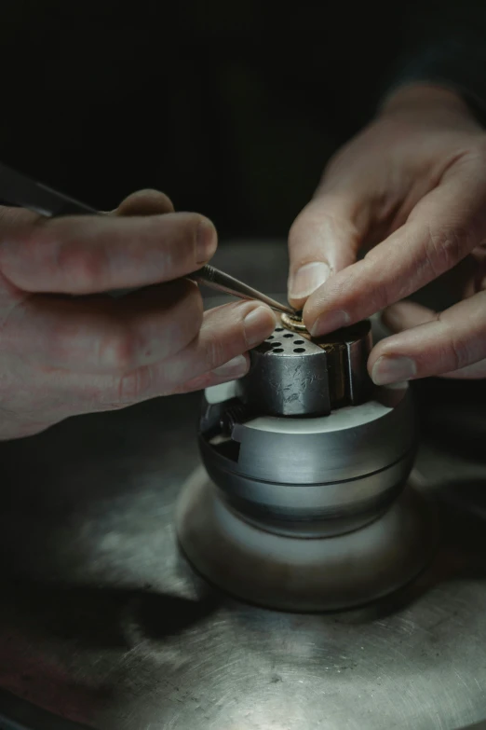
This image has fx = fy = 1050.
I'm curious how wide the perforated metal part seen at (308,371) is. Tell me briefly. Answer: Looks like 5.2 cm.
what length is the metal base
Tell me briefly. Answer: around 10.4 cm
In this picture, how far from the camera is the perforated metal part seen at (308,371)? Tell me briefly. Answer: Its depth is about 42.0 cm.
